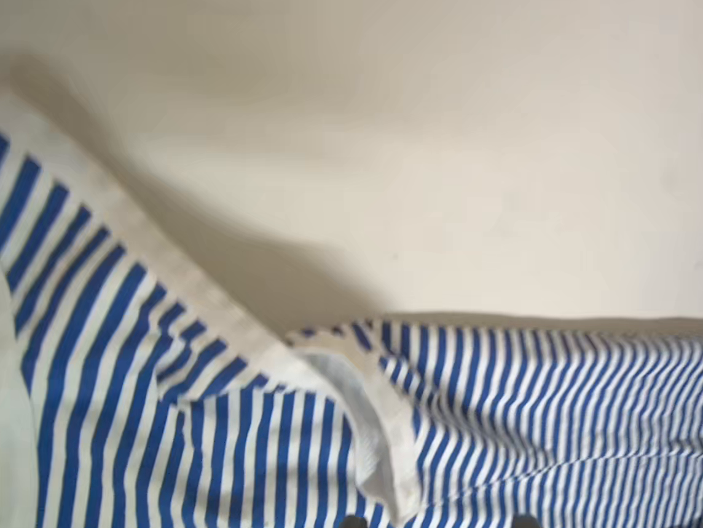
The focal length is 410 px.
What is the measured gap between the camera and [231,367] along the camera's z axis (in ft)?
0.616

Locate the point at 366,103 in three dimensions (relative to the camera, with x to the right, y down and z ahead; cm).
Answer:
(0.9, -6.7, 19.6)

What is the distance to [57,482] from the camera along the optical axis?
19.2 cm

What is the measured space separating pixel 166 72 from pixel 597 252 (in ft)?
0.731

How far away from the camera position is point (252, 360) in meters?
0.185

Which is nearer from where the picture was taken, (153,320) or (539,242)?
(153,320)

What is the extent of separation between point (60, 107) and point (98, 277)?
0.059 meters

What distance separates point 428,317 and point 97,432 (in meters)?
0.149

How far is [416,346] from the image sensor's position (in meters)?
0.204

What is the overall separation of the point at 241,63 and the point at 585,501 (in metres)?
0.297

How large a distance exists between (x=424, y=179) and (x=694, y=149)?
17.9 centimetres

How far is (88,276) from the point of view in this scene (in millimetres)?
185

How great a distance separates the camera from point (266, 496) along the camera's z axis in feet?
0.667

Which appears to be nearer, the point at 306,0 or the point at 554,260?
the point at 306,0

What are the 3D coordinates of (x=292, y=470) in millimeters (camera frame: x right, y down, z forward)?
(-27, 95, 204)

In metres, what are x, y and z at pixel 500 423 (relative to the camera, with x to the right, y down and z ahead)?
(0.085, 0.086, 0.218)

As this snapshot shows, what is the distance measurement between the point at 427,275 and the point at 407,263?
0.48 inches

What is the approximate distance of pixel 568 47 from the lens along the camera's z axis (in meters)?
0.207

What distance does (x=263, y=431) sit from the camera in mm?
201

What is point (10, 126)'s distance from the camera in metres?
0.178

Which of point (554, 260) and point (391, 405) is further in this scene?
point (554, 260)
